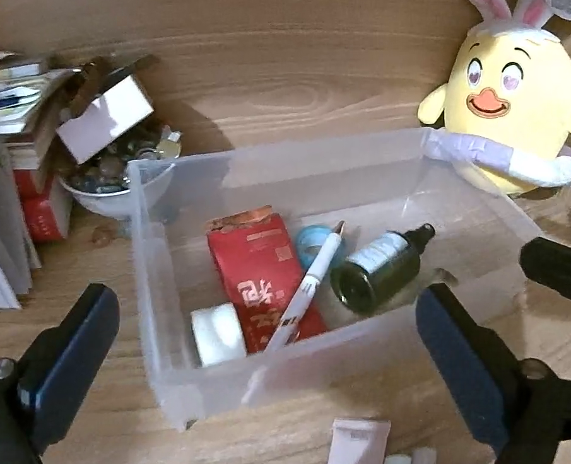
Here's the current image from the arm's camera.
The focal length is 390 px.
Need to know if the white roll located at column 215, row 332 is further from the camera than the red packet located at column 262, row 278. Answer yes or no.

no

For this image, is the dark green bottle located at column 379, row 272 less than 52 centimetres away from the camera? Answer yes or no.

yes

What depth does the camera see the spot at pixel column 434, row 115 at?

approximately 40.4 centimetres

